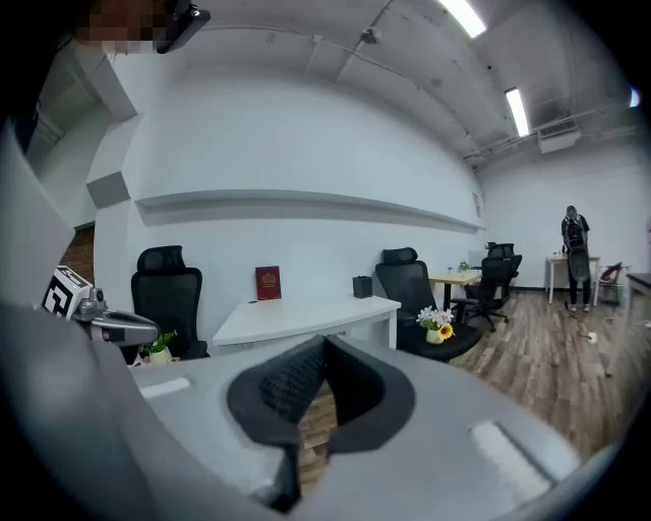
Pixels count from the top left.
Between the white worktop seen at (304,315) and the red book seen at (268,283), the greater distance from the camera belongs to the red book.
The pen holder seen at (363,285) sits 860 millimeters from the camera.
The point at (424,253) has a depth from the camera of 1727 millimeters.
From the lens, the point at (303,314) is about 667 millimeters away.
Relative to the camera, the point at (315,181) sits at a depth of 1047 millimeters.
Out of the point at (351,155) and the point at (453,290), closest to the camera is the point at (351,155).
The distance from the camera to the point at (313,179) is 1043 millimeters.
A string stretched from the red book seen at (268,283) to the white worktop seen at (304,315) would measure 459 millimeters.
